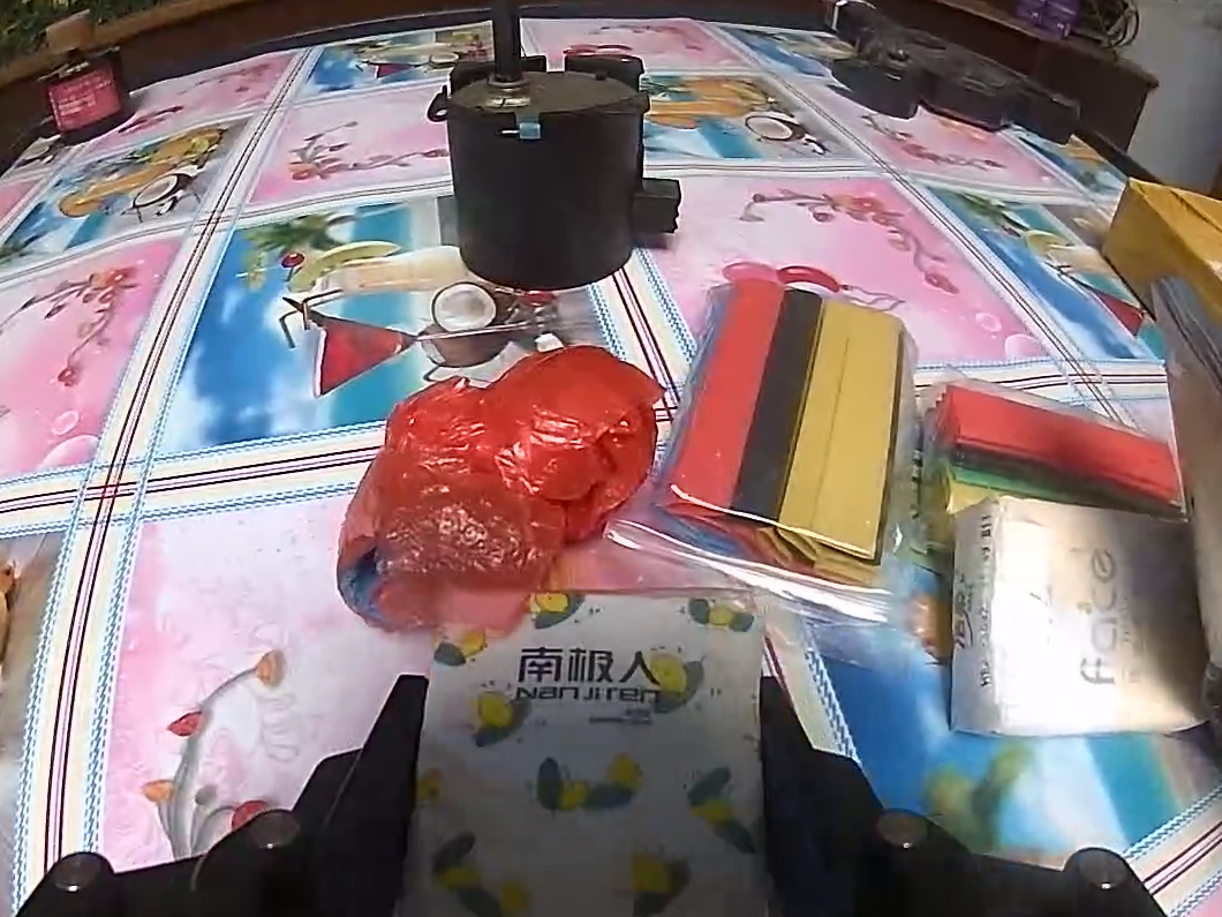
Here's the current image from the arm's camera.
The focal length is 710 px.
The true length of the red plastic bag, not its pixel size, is 69 millimeters.
